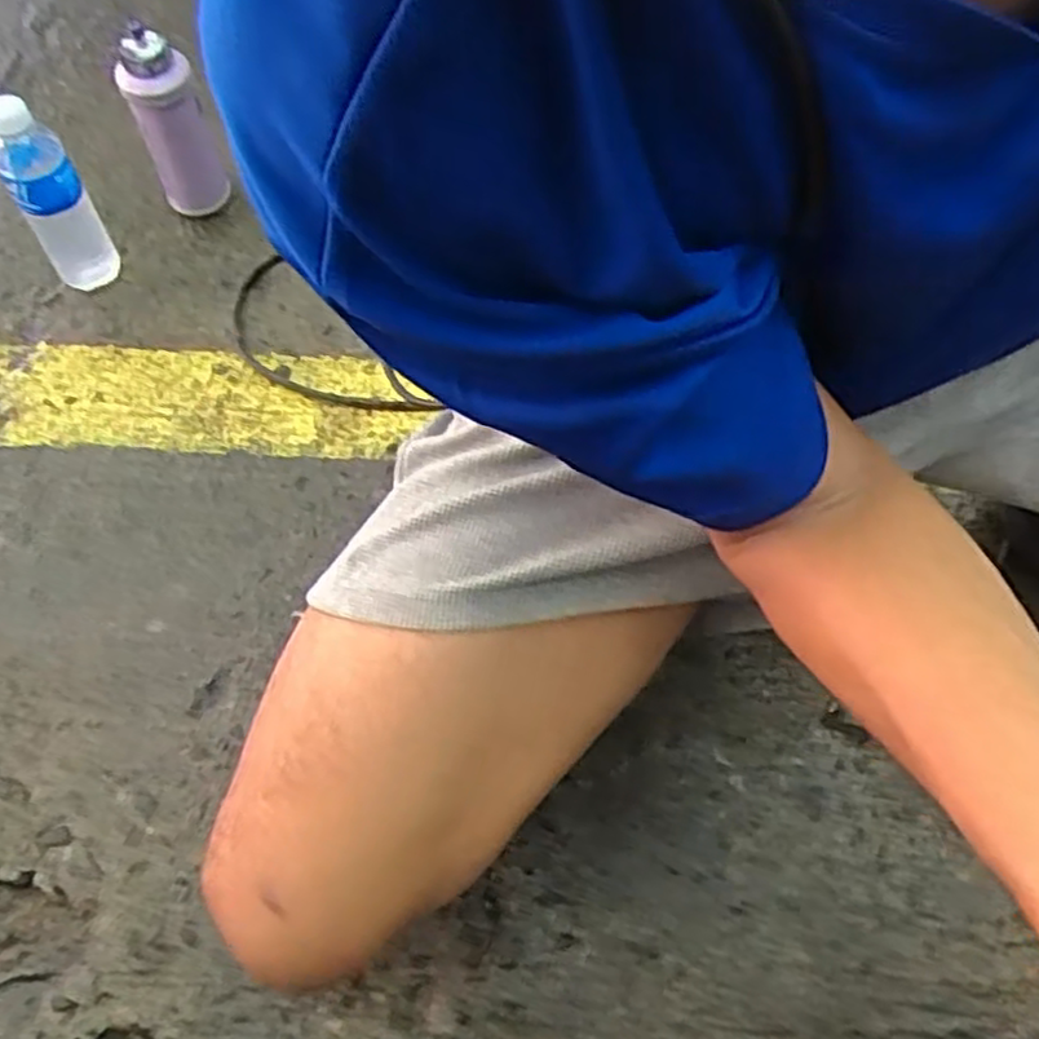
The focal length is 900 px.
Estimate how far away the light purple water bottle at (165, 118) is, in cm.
80.5
